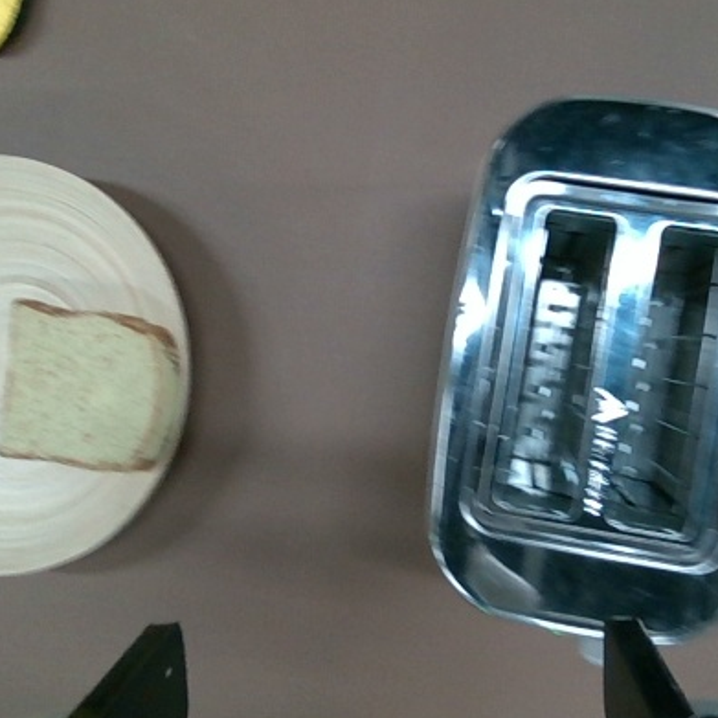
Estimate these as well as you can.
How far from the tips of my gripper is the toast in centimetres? The gap is 41.6 centimeters.
